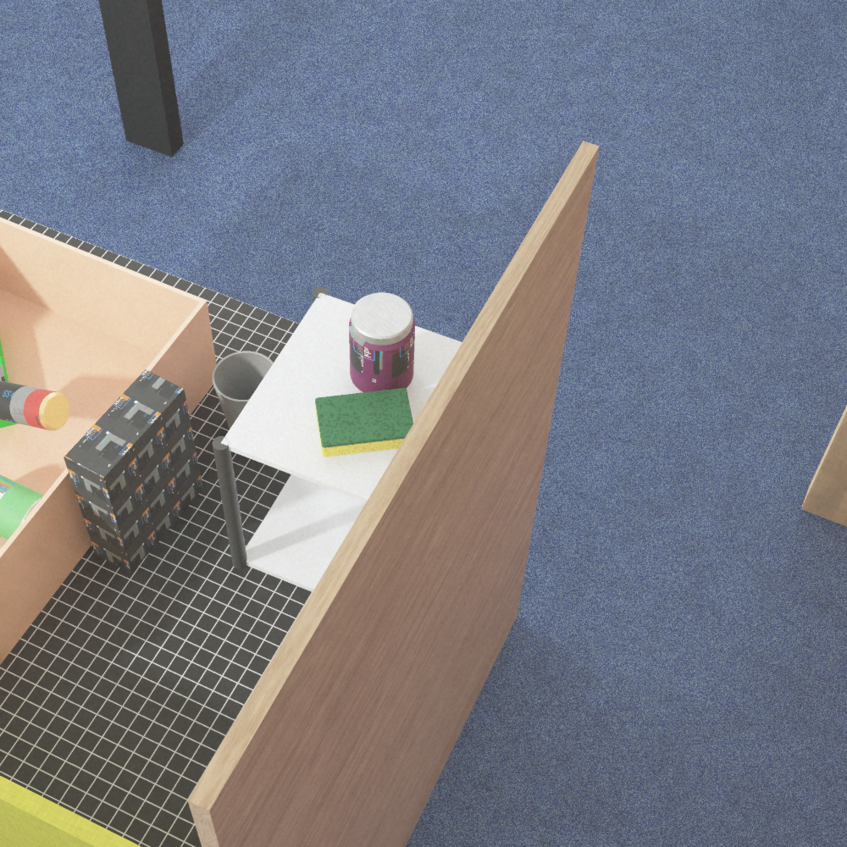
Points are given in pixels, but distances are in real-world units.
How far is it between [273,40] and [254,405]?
2.079m

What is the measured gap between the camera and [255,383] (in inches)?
74.74

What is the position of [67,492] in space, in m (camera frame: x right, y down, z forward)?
(-0.450, 0.087, 1.674)

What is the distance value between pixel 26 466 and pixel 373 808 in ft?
2.215

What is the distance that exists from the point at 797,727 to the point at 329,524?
3.331 feet

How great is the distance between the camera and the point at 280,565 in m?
1.771

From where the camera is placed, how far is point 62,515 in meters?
1.684

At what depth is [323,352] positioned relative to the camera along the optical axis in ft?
5.414

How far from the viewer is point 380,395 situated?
5.183 feet

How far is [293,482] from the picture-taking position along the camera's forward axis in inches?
72.90

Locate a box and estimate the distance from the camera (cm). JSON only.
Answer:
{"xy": [135, 470], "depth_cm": 165.0}

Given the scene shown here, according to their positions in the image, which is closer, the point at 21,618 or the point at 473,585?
the point at 21,618

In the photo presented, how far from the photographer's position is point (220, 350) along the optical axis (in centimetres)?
200.3

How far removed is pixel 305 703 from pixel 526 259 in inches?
20.83

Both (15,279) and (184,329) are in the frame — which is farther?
(15,279)

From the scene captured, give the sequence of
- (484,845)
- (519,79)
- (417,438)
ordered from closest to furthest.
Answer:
(417,438)
(484,845)
(519,79)

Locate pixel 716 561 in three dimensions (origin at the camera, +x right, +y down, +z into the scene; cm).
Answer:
(55.8, 26.2, 252.2)

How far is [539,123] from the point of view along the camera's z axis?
3262 millimetres
